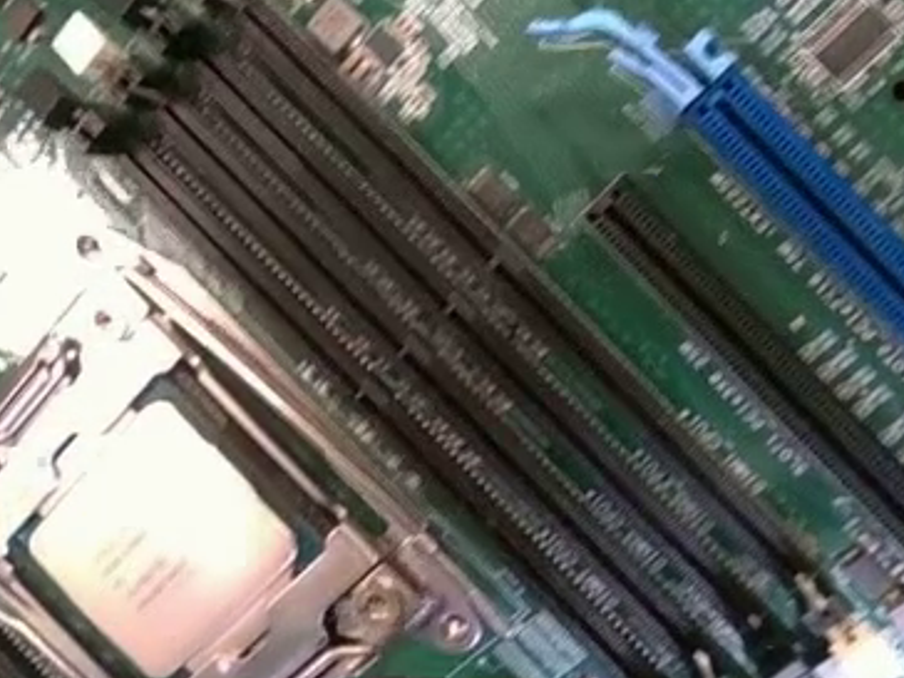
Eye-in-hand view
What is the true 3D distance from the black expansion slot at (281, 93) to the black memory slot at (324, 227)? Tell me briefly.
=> Just about 0.9 in.
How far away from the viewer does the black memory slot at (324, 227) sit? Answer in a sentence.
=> It's roughly 6.4 in from the lens.
